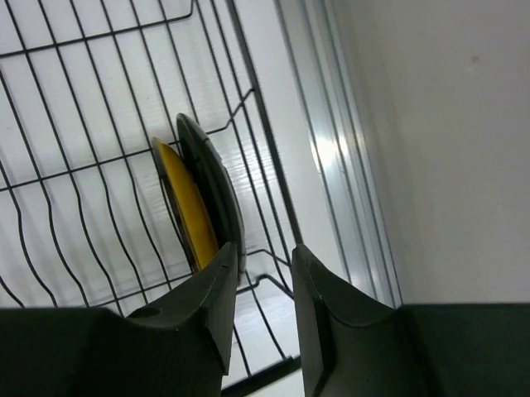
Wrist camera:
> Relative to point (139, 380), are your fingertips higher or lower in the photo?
Higher.
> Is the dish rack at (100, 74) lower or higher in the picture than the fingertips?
Higher.
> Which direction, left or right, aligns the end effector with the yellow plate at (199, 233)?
left
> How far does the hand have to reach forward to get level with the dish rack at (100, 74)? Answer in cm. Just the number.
22.0
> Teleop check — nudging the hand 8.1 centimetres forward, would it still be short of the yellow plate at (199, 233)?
No.
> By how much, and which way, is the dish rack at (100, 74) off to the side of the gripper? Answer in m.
0.161 left
